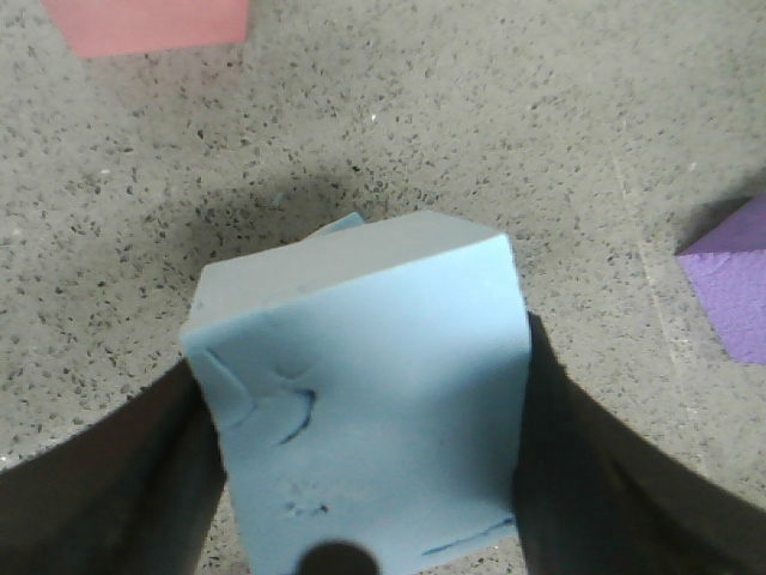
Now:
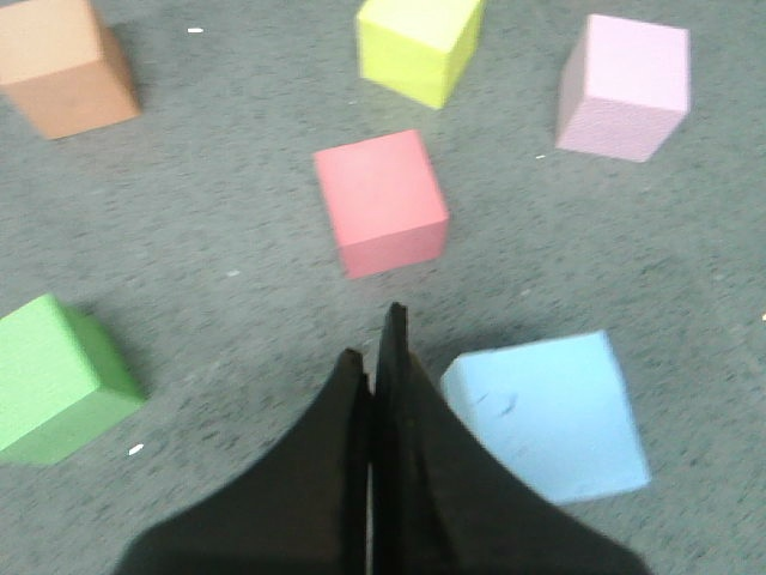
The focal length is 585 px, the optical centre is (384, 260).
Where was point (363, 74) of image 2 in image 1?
out of view
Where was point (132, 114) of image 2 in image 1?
out of view
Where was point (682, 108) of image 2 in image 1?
out of view
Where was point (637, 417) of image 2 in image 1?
hidden
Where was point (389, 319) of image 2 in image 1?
on the gripper
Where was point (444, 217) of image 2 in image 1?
out of view
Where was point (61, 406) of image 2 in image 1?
out of view
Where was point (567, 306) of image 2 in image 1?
[428, 143]
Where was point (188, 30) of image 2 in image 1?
out of view
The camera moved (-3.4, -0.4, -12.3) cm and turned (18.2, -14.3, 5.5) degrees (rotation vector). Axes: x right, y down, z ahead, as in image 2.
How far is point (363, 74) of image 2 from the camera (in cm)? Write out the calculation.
Match in image 1: out of view, so can't triangulate
Depth ≈ 41.9 cm
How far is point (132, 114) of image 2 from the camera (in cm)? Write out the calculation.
Match in image 1: out of view, so can't triangulate
Depth ≈ 40.2 cm
